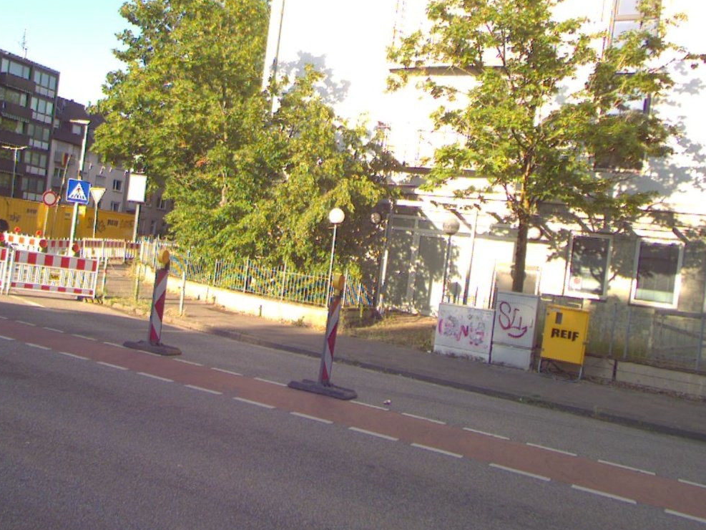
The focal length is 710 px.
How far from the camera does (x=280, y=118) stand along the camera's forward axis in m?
19.8

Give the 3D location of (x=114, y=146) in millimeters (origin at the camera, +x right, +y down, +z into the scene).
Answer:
(-8323, -3996, 23852)

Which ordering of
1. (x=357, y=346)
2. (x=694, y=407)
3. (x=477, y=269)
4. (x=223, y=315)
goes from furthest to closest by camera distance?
(x=477, y=269) → (x=223, y=315) → (x=357, y=346) → (x=694, y=407)

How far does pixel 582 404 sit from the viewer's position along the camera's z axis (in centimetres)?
1137

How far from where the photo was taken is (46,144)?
74875 millimetres

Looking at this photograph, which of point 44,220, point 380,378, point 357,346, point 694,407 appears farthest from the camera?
point 44,220

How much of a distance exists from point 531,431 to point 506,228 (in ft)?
38.3

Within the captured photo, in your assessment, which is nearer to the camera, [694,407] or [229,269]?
[694,407]

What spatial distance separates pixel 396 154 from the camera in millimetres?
23411

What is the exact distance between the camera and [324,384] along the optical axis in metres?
8.98

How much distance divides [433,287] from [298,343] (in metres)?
7.62

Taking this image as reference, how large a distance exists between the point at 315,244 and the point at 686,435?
32.3ft

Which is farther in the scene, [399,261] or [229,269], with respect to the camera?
[399,261]

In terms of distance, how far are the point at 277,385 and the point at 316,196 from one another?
826 cm

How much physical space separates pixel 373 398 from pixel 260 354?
341 cm

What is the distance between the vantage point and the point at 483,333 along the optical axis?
46.7 ft

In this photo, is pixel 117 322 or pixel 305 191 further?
pixel 305 191

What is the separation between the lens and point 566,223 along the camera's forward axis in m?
19.3

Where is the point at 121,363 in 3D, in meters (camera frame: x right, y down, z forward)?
(-2.99, 1.22, 8.82)

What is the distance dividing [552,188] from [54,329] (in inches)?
396

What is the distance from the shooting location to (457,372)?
41.9 feet

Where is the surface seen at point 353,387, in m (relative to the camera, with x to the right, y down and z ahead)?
(-0.02, 1.64, 9.87)

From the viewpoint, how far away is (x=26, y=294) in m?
16.3
